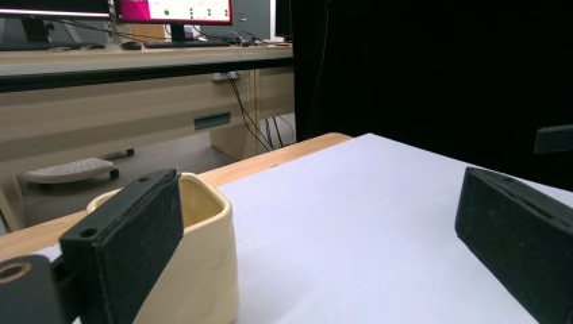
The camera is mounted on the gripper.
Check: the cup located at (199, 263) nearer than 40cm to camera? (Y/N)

Y

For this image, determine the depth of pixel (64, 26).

1.670m

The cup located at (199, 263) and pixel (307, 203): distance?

0.236m

